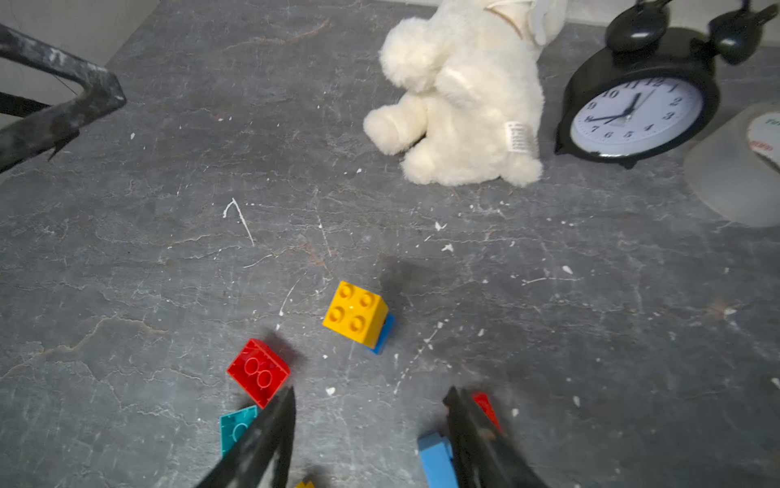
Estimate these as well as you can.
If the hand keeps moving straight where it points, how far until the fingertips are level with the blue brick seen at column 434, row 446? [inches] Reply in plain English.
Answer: To be level with the blue brick seen at column 434, row 446, the gripper must still advance 2 inches.
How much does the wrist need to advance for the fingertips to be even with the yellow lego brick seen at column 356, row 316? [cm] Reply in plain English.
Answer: To be level with the yellow lego brick seen at column 356, row 316, the gripper must still advance 8 centimeters.
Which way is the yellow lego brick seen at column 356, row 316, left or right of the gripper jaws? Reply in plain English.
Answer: Relative to the gripper, the yellow lego brick seen at column 356, row 316 is on the left.
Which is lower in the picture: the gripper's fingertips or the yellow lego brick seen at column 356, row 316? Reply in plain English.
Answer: The gripper's fingertips are lower in the picture.
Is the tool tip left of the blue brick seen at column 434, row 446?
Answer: Yes
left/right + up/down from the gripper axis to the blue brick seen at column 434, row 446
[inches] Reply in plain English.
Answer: In the end effector's frame, pointing the fingers straight at the blue brick seen at column 434, row 446 calls for a shift of 2 inches to the right and 5 inches down.
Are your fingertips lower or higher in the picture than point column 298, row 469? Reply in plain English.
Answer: In the picture, the fingertips appear higher than point column 298, row 469.
